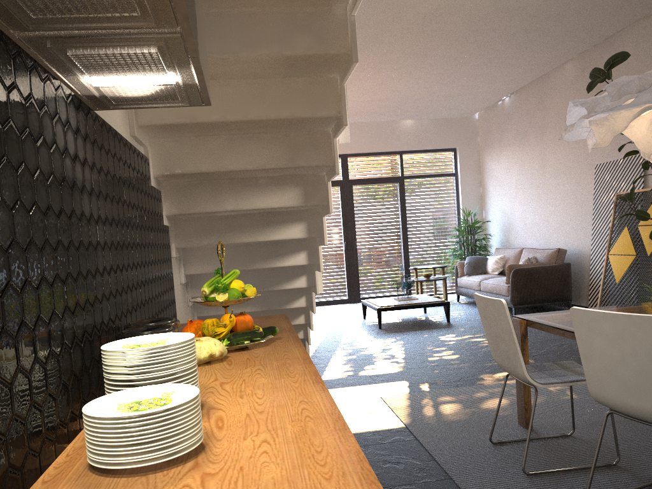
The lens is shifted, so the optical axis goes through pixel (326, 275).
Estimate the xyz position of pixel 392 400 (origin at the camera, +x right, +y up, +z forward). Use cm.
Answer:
(52, -97, 437)

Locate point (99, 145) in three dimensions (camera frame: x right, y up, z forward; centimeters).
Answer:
(-68, 39, 168)

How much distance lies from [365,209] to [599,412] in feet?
25.6

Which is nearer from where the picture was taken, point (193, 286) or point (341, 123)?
point (341, 123)

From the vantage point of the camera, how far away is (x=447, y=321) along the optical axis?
7931 millimetres

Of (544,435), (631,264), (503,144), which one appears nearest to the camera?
(544,435)

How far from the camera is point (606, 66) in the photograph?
18.3 ft

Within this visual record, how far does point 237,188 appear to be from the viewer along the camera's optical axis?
297 centimetres

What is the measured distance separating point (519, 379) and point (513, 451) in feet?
1.56

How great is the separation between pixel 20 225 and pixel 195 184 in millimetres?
1933

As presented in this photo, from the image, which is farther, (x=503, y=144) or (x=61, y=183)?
(x=503, y=144)

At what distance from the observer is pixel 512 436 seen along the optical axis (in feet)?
11.3

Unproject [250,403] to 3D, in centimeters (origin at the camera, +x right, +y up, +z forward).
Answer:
(-19, -32, 142)

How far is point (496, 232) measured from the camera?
10738 millimetres

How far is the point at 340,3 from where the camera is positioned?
209cm

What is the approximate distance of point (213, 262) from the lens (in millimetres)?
3550

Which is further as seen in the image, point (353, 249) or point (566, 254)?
point (353, 249)

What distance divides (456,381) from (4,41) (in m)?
4.33

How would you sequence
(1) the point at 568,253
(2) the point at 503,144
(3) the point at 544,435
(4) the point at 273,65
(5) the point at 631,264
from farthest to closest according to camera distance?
(2) the point at 503,144, (1) the point at 568,253, (5) the point at 631,264, (3) the point at 544,435, (4) the point at 273,65

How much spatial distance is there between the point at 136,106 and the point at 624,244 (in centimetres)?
664

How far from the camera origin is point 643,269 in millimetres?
6444

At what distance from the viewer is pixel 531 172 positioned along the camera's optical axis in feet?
30.4

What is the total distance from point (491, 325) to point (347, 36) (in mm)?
1722
